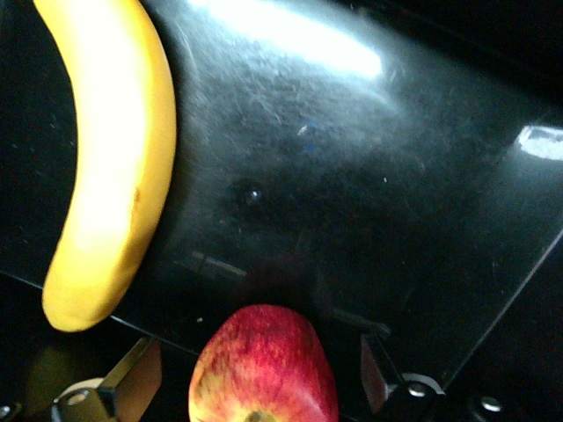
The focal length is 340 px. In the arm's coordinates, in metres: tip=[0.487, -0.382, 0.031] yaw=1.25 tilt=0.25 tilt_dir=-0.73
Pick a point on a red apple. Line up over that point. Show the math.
Red apple: at (264, 365)
Where the gripper would land: (262, 343)
Error right in the picture ≈ 0.004 m
Error up in the picture ≈ 0.001 m
Picture right, in the arm's axes = (cos(yaw), sin(yaw)) = (cos(1.25), sin(1.25)) = (0.315, 0.949)
Picture up, in the arm's axes = (-sin(yaw), cos(yaw)) = (-0.949, 0.315)
Move = error right × picture right + error up × picture up = 0.004 × (0.315, 0.949) + 0.001 × (-0.949, 0.315) = (0.000, 0.004) m
New position = tip + move = (0.487, -0.382) + (0.000, 0.004) = (0.487, -0.378) m
Distance to move = √(0.000² + 0.004²) = 0.004 m
Lined up before moving (within 0.02 m)? 0.004 < 0.02, so yes
